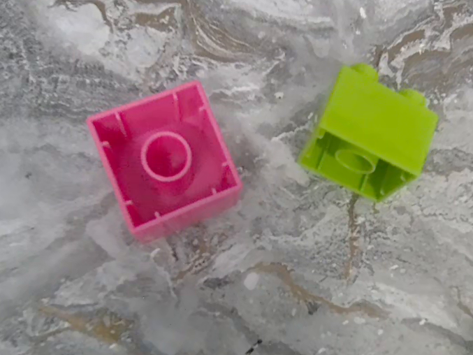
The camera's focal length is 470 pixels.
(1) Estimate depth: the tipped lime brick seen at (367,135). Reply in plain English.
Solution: Looks like 12.9cm.
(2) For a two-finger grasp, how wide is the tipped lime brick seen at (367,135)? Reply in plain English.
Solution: It's about 3.2cm across.
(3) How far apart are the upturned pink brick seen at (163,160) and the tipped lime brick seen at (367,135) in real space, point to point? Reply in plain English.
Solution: 5.7cm or so.
